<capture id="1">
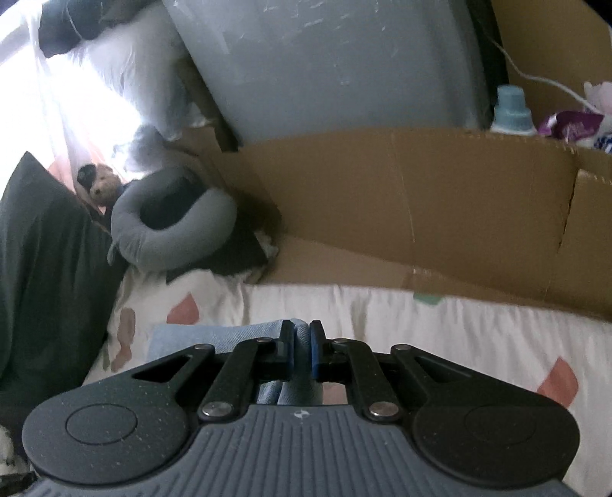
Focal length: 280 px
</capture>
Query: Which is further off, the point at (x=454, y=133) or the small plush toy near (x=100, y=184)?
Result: The small plush toy near (x=100, y=184)
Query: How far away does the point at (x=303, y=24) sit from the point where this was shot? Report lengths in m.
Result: ~0.277 meters
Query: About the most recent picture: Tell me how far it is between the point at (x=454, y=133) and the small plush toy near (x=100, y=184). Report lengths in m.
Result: ~0.723 meters
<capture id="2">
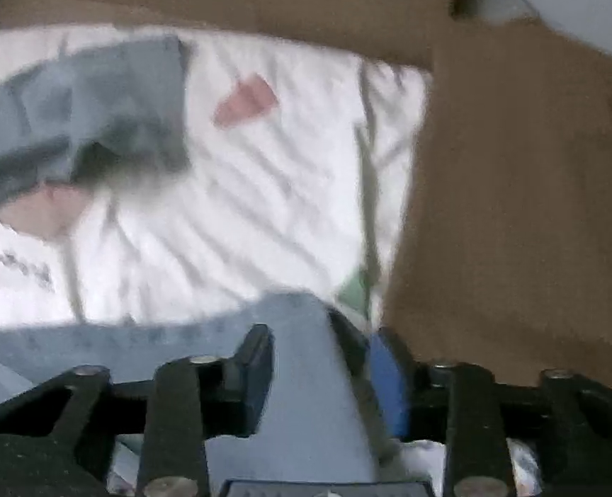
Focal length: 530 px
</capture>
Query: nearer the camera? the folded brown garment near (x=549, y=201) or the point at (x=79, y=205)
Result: The folded brown garment near (x=549, y=201)
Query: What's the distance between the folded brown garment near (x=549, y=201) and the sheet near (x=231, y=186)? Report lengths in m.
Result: ~0.287 meters
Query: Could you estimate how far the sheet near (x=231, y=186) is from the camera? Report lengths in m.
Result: ~0.496 meters
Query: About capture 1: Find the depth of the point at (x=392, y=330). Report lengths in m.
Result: ~0.349 meters
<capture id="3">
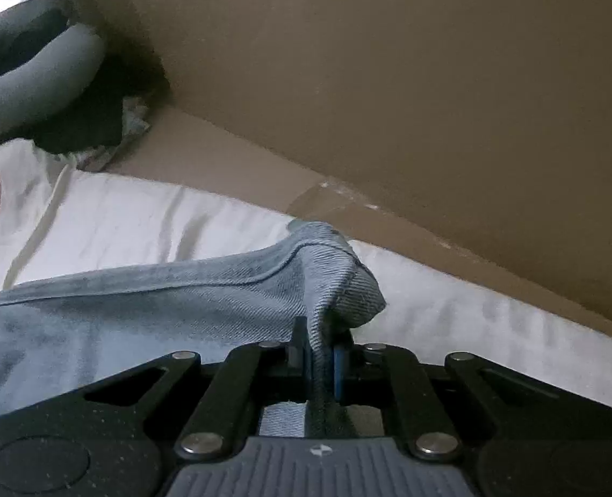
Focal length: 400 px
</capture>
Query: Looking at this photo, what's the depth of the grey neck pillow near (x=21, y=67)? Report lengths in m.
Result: ~0.381 meters
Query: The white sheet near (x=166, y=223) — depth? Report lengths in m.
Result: ~0.295 meters
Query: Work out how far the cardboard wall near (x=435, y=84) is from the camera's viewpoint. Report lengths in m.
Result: ~0.194 meters
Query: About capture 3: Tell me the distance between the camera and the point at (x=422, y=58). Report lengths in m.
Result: ~0.189 meters
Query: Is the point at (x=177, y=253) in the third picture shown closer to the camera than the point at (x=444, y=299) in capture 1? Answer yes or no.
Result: Yes
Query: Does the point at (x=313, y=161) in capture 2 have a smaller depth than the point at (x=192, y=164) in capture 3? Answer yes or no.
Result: No
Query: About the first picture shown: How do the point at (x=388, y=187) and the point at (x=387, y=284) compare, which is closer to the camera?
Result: The point at (x=388, y=187)
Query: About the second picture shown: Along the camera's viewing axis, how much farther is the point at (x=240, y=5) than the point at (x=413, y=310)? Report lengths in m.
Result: ~0.234 meters
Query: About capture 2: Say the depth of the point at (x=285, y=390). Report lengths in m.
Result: ~0.371 meters
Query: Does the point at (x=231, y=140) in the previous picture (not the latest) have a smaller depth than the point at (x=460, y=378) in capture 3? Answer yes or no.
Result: No
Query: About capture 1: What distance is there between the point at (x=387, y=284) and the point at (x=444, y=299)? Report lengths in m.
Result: ~0.098 meters
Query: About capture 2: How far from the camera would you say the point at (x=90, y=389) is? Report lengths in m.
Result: ~0.083 meters
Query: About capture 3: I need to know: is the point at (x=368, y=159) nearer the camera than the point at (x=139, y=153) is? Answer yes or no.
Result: Yes
